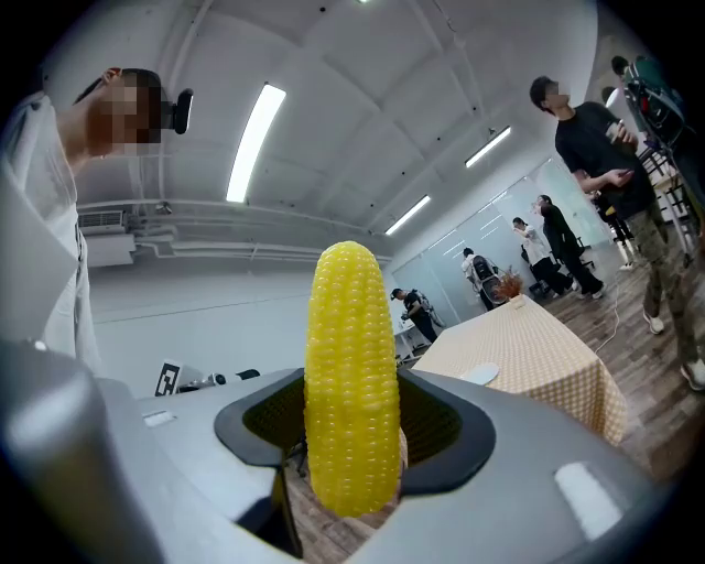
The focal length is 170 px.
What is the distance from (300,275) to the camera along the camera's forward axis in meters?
3.081

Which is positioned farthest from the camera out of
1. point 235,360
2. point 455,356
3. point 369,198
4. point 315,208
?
point 369,198

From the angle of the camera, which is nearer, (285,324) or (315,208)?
(285,324)

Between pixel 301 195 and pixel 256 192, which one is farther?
pixel 301 195

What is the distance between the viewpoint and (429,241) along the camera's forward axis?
4.127m

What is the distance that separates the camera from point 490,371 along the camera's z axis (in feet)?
1.458

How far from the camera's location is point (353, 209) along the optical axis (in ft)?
12.365

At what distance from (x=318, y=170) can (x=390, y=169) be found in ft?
5.024

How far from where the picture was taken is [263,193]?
246.9cm

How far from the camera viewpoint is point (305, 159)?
2256 millimetres

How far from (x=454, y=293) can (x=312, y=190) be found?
3.928 meters

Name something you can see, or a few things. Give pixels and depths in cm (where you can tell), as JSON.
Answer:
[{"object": "corn cob", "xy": [353, 373]}, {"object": "plate", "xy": [481, 373], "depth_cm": 46.8}]

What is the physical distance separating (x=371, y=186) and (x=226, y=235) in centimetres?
302.3

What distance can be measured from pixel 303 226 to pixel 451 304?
12.724 ft

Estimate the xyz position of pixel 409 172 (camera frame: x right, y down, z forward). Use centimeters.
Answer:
(126.3, -248.6, 319.9)

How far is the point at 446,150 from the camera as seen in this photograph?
258.0 centimetres

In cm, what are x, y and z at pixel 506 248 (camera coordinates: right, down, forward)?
(330.6, -76.8, 279.4)

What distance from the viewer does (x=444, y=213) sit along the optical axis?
12.323 feet
